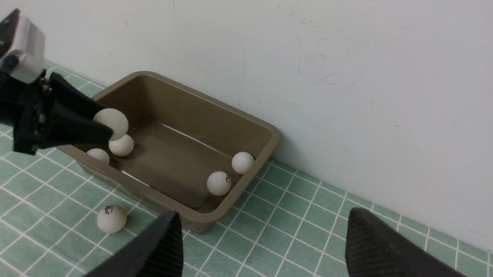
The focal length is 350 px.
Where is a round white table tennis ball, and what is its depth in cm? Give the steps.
Pixel: (108, 116)
Opposite edges: (102, 109), (123, 135)
Span in the image = √((123 − 102)² + (135 − 109)²) = 33 px
Real span ≈ 3.9 cm
Distance = focal length × real span ÷ span in the image = 350 × 3.9 ÷ 33 = 41.4 cm
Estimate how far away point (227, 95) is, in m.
0.615
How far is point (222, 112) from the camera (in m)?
0.605
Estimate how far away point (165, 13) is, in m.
0.567
